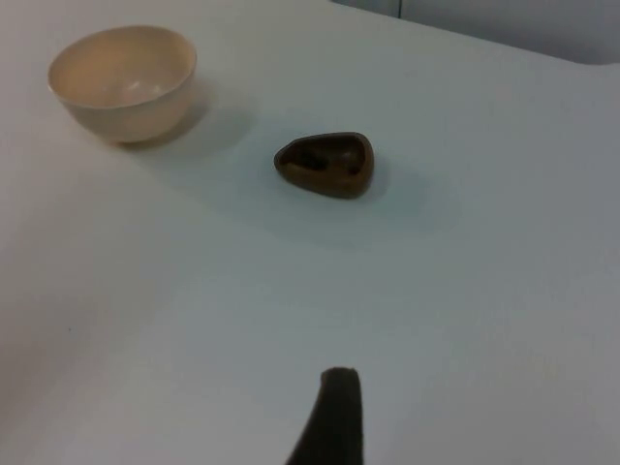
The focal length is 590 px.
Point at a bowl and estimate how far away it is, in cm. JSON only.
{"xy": [122, 78], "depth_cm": 65.1}
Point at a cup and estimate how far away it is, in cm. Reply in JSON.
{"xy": [325, 163], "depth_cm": 57.1}
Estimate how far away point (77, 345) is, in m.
0.45
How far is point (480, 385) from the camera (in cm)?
41.7
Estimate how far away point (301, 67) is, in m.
0.69
